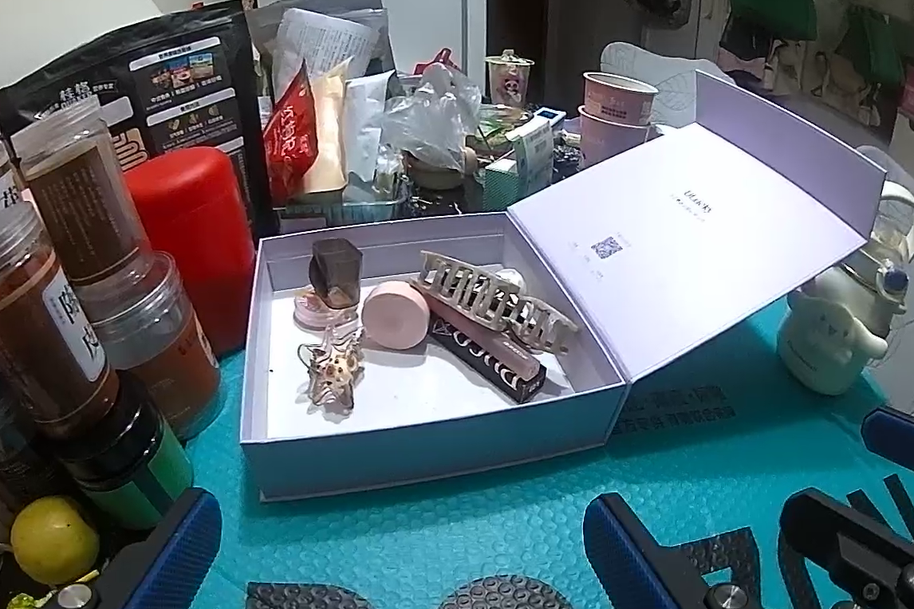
**Question:** The dark lipstick tube at (x=490, y=363) or the lime at (x=52, y=539): which one is farther away from the camera?
**Answer:** dark lipstick tube

**Question:** The small dark bottle at (x=335, y=271) or the red canister at (x=192, y=223): which one is farther away from the camera?
**Answer:** small dark bottle

**Question:** The gold charm at (x=332, y=366) or the open lavender box at (x=439, y=446): which one is farther away from the camera?
**Answer:** gold charm

**Question:** What's the minimum gripper opening that fits around the pink round case at (x=395, y=316) (inches)? A rough figure will do.
**Answer:** 2

